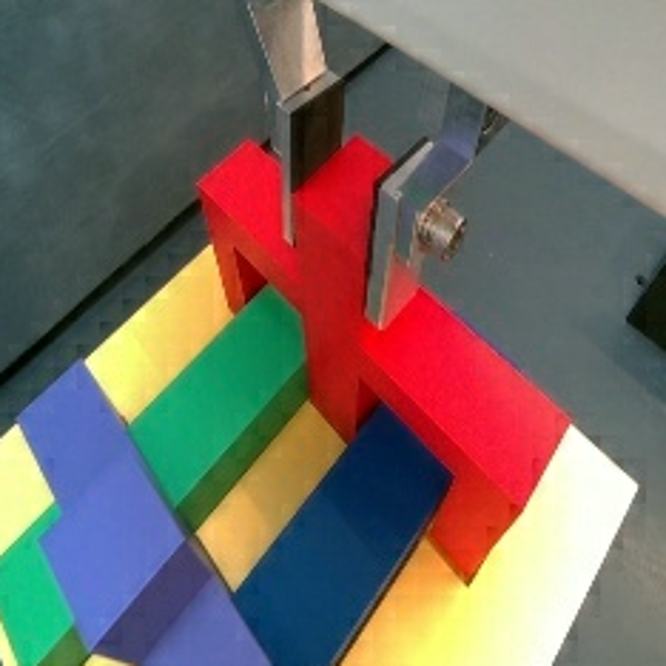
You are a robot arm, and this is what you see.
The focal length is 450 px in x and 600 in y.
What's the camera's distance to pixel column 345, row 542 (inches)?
6.5 inches
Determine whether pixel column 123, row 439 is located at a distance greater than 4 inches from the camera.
yes
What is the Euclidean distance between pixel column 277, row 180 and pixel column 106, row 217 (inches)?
7.2 inches
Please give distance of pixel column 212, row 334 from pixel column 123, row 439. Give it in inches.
3.1 inches
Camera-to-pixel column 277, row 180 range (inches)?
7.5 inches
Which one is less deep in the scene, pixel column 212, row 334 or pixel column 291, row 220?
pixel column 291, row 220
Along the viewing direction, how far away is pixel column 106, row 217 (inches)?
12.3 inches
